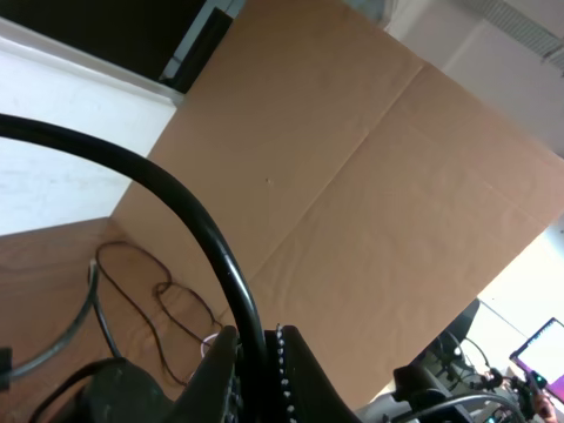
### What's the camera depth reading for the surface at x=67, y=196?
79.8 centimeters

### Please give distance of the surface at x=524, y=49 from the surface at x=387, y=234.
287.7 centimeters

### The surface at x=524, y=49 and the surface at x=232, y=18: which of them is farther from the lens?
the surface at x=524, y=49

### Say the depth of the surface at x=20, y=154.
60.9 centimeters

